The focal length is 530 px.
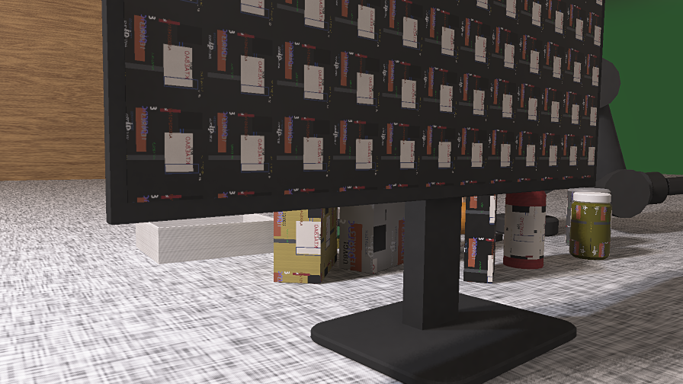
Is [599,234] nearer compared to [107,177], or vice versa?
[107,177]

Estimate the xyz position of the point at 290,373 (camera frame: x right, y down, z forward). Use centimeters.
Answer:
(-4.0, 14.3, 41.4)

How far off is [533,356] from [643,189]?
84.8 cm

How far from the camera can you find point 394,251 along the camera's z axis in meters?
0.800

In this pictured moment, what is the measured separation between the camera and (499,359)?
1.389 ft

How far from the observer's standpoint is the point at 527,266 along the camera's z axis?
799 mm

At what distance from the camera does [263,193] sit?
352 millimetres

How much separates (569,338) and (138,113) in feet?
1.380

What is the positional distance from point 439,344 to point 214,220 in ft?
2.127

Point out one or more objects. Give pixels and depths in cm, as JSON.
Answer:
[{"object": "bottle", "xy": [524, 230], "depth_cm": 79.5}, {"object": "monitor", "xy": [360, 139], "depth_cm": 40.7}, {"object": "jar", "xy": [591, 225], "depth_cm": 86.6}, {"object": "bin", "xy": [206, 238], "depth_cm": 83.5}]

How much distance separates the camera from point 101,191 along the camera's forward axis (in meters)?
2.099

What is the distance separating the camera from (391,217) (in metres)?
0.787

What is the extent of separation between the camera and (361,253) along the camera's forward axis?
76.1 cm

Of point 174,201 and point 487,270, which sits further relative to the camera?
point 487,270

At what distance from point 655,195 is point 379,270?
747 millimetres

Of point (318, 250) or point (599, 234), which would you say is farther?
point (599, 234)

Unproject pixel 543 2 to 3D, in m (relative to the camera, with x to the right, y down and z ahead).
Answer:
(0.220, -0.206, 0.573)

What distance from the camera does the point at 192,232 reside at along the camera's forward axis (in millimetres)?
822
